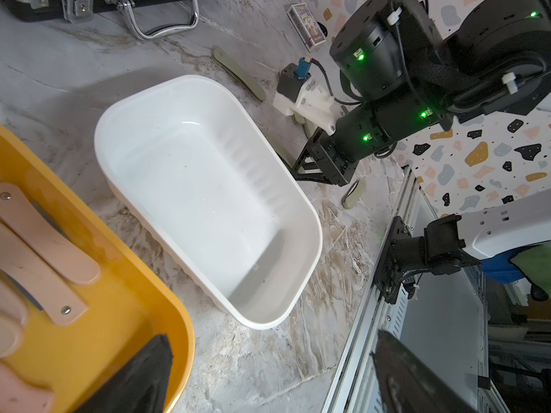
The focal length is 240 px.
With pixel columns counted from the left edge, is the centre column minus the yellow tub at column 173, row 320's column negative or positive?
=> positive
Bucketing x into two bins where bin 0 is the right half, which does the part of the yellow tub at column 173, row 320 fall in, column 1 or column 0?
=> column 1
